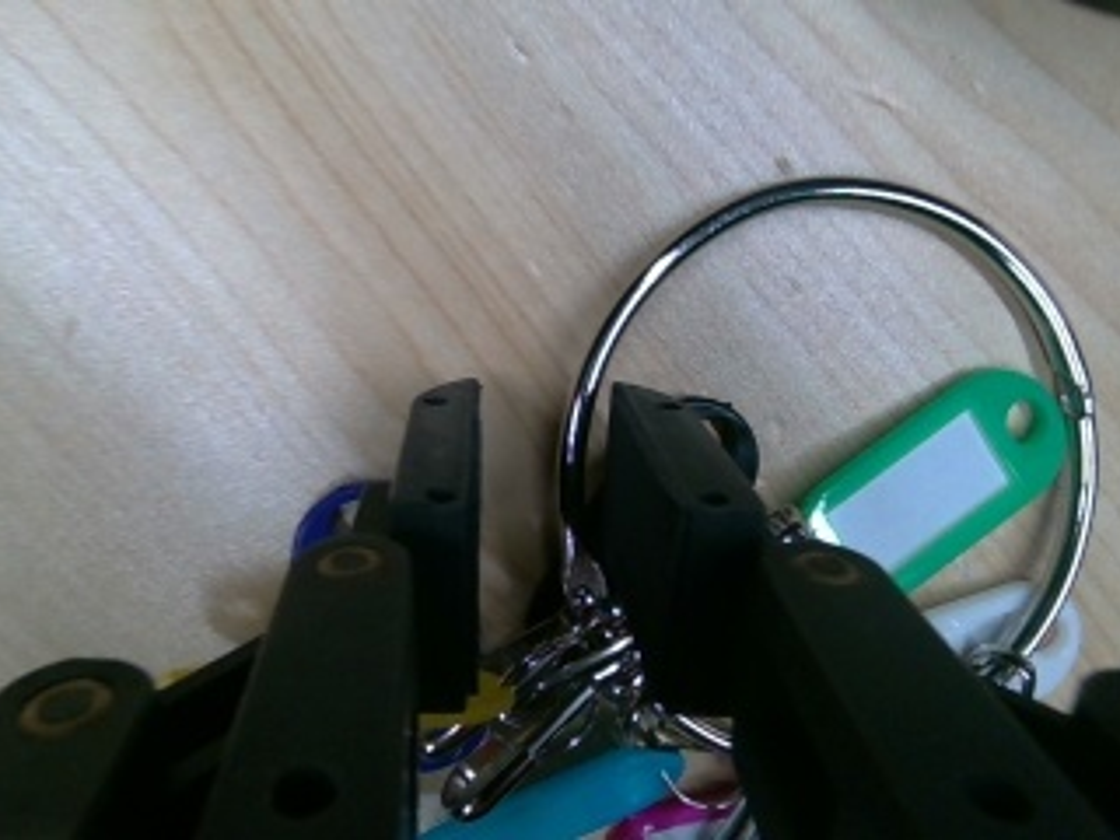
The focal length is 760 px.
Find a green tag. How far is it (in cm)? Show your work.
Location: (929, 481)
Edges: (899, 419), (985, 534)
Size in pixels = sqrt((985 - 899)^2 + (534 - 419)^2) = 144 px
Real size: about 2.3 cm
Distance from the camera = focal length * real size / size in pixels = 760 * 2.3 / 144 = 12.1 cm
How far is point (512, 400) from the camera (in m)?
0.113
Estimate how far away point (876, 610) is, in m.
0.063
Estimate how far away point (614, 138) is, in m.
0.107
